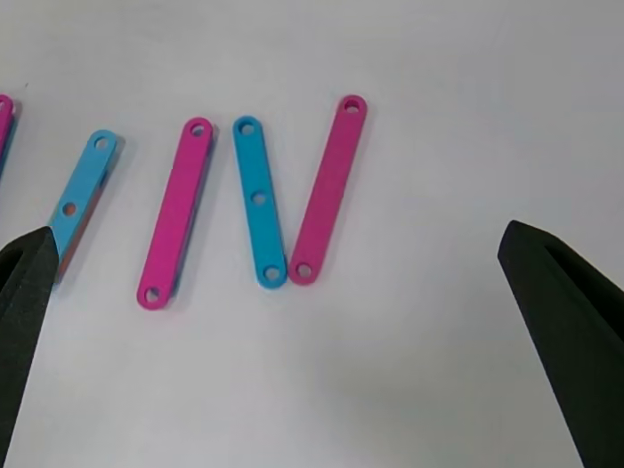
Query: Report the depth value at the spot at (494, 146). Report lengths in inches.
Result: 14.3 inches
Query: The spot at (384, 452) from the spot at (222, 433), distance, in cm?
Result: 8.6 centimeters
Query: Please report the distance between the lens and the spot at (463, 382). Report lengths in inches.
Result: 12.3 inches
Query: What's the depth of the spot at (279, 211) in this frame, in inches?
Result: 14.1 inches
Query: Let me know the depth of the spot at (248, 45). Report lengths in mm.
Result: 407 millimeters
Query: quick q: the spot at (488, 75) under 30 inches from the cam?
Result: Yes
